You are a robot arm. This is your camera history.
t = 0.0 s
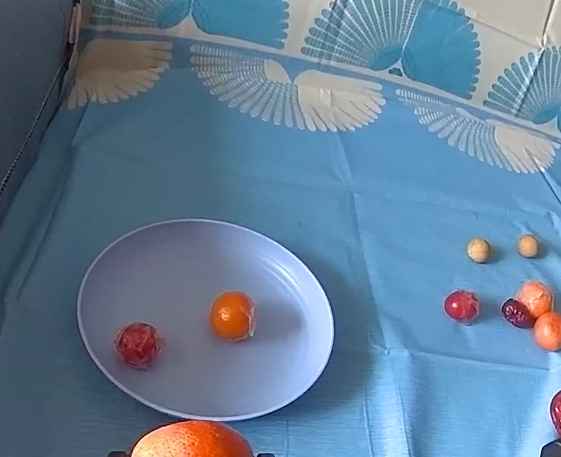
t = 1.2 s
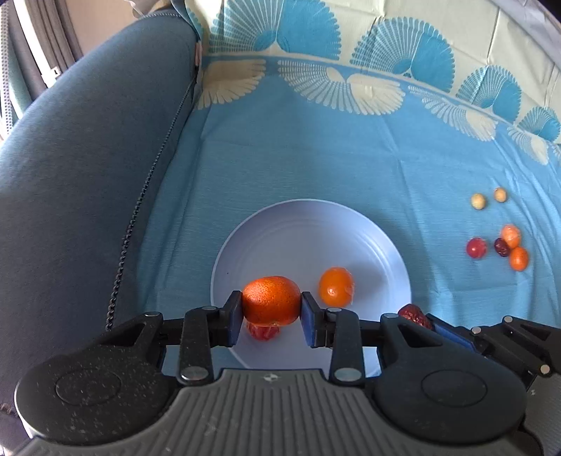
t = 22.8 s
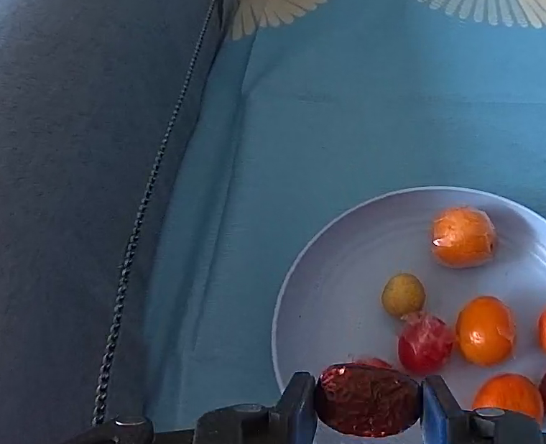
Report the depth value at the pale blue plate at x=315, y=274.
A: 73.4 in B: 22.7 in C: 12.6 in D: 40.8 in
C: 12.6 in
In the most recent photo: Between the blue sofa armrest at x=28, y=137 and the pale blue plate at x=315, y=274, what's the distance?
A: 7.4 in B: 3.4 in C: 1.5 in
A: 7.4 in
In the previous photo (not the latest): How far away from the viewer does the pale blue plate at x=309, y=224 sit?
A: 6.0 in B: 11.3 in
B: 11.3 in
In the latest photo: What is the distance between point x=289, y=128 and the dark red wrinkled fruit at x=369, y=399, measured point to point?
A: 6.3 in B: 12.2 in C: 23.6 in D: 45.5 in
B: 12.2 in
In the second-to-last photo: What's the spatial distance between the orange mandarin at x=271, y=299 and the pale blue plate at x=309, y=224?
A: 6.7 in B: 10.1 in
A: 6.7 in
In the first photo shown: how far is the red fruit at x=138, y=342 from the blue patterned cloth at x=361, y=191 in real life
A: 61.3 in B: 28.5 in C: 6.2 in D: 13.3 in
D: 13.3 in
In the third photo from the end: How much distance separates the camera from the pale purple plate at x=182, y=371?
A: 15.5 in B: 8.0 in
A: 15.5 in
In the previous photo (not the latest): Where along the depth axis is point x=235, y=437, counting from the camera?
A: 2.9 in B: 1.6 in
B: 1.6 in
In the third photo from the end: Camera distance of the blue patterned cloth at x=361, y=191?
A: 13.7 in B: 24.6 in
B: 24.6 in
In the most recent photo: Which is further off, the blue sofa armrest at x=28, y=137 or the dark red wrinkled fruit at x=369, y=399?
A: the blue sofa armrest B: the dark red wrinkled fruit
A: the blue sofa armrest
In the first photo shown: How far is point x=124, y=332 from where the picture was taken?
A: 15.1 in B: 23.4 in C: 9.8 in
A: 15.1 in
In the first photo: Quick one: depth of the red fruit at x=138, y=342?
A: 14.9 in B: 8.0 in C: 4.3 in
A: 14.9 in
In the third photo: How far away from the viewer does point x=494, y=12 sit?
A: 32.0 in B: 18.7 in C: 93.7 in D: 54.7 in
B: 18.7 in
